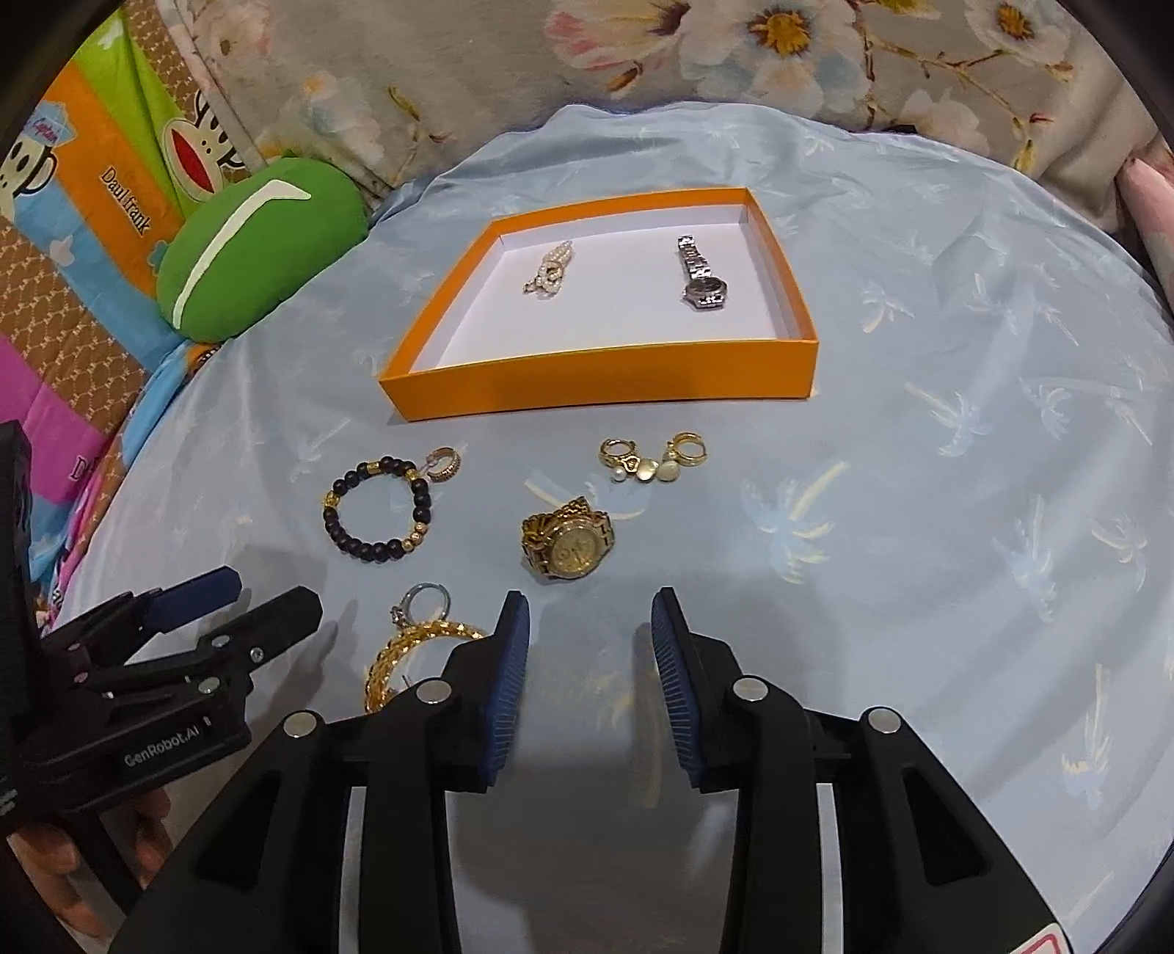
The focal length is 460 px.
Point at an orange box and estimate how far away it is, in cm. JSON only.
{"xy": [499, 329], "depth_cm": 26.5}
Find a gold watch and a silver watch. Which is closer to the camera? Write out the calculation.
Gold watch: at (564, 544), depth ≈ 15.1 cm
Silver watch: at (706, 289), depth ≈ 23.0 cm
Depths: 15.1 < 23.0
Answer: gold watch
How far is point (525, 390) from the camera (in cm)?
20.3
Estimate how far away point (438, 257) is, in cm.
37.1
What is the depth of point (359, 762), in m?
0.063
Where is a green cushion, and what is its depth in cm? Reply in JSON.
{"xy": [263, 236], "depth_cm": 43.0}
